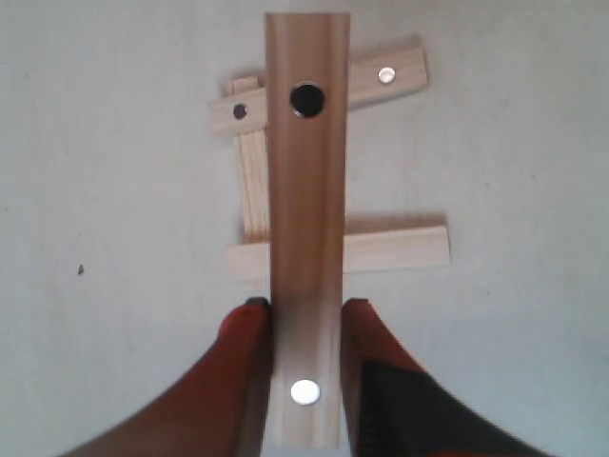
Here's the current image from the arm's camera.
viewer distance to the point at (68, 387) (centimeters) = 29.8
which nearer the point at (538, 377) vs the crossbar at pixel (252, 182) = point at (538, 377)
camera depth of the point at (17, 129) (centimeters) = 31.1
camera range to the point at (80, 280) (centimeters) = 29.3
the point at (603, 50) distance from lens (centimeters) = 19.0
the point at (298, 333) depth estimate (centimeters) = 9.6
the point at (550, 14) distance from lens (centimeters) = 19.6
